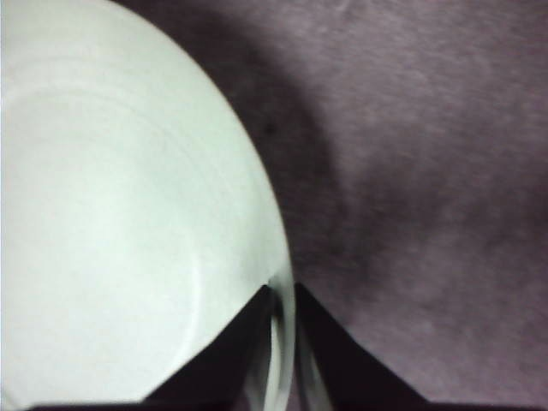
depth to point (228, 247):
133 mm
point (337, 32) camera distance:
120 mm
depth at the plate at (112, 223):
144 mm
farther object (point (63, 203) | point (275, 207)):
point (63, 203)
